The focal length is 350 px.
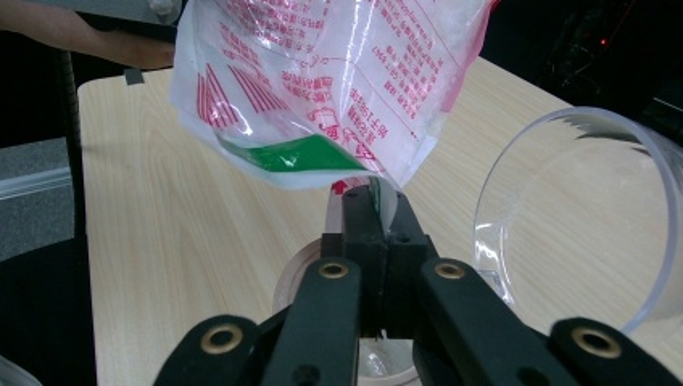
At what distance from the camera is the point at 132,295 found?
0.242m

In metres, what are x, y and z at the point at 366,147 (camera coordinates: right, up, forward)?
(0.008, 0.014, 0.105)

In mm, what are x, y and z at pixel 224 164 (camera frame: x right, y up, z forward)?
(-116, 28, 348)

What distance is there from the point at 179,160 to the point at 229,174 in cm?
5.7

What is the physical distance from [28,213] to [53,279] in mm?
1029

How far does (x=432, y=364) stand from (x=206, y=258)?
233mm

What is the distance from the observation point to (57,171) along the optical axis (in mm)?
1207

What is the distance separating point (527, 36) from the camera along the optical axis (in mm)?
1377

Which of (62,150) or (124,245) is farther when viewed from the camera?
(62,150)

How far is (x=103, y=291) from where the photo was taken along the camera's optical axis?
243 millimetres

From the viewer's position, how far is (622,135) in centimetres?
11.2

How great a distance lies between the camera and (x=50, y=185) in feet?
3.813

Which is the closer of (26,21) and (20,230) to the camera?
(26,21)

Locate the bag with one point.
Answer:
[339,73]

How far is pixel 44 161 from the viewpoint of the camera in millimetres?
1250

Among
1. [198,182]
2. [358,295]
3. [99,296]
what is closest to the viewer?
[358,295]

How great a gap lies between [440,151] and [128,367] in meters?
0.335

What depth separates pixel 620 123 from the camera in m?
0.095

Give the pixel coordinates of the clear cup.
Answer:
(580, 217)
